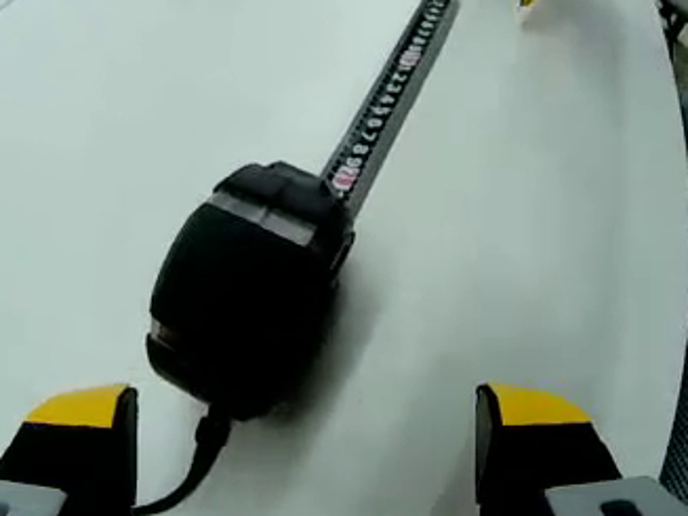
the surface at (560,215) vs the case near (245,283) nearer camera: case near (245,283)
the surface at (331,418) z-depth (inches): 7.3
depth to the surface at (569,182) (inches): 9.8
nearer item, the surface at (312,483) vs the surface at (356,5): surface at (312,483)
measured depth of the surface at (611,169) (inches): 10.2
